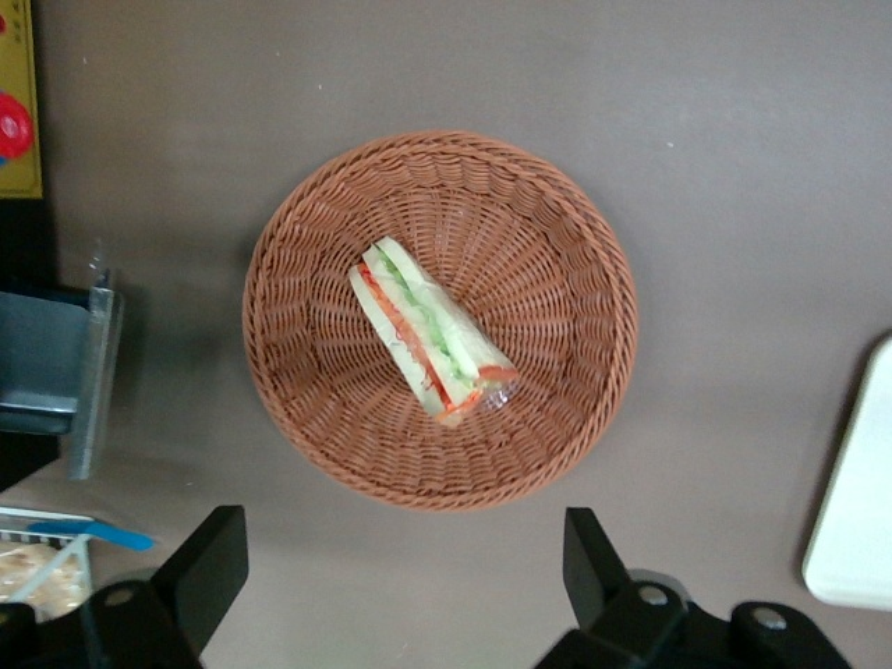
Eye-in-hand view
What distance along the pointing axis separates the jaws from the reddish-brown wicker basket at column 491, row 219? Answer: 27.1 centimetres
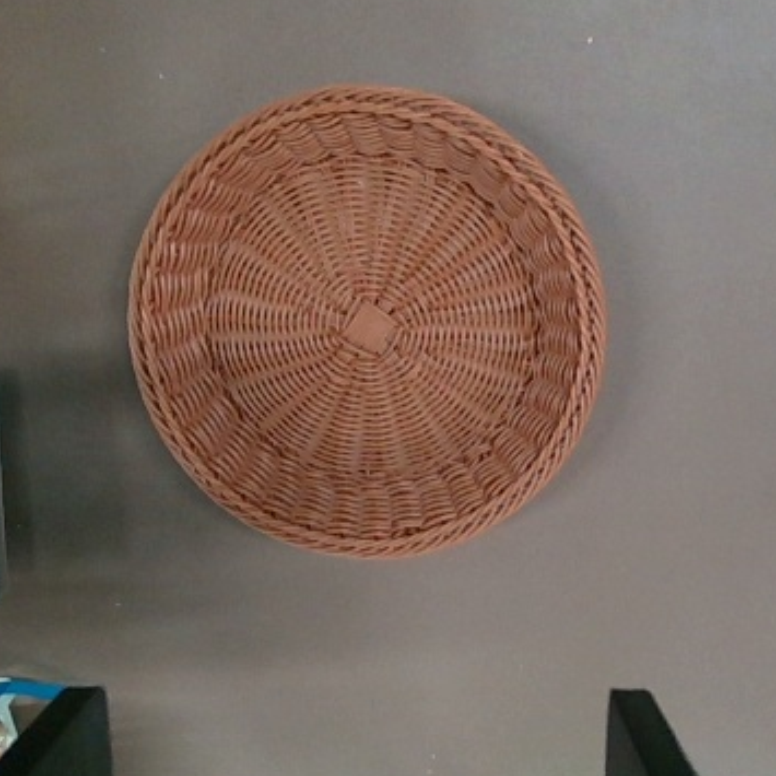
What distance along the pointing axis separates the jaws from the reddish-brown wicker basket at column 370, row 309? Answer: 40.5 centimetres
